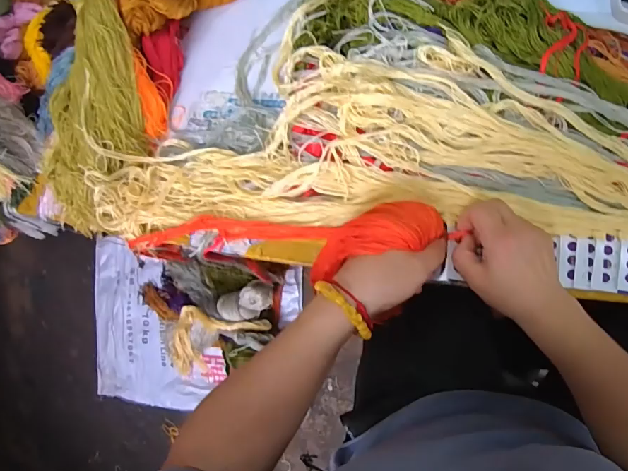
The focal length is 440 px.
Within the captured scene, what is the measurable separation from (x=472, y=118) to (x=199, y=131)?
1.030 ft

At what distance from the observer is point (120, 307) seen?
1.238 m

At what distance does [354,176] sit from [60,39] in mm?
511

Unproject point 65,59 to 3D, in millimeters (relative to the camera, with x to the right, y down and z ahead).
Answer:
(-378, -244, 527)

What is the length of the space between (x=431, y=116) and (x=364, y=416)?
347 millimetres

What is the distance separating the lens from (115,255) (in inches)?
50.28

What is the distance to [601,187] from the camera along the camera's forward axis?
337mm

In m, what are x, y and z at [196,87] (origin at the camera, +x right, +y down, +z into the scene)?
(-0.155, -0.183, 0.518)

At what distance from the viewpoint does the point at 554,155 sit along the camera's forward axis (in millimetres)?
345

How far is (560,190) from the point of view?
1.160 ft

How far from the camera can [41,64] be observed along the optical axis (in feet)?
1.847

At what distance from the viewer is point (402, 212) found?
340 millimetres

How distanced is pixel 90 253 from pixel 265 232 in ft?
3.682

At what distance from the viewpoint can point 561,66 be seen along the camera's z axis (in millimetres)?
356

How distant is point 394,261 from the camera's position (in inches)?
13.09

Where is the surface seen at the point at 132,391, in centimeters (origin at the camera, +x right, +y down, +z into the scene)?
(-57.2, 46.8, 119.0)
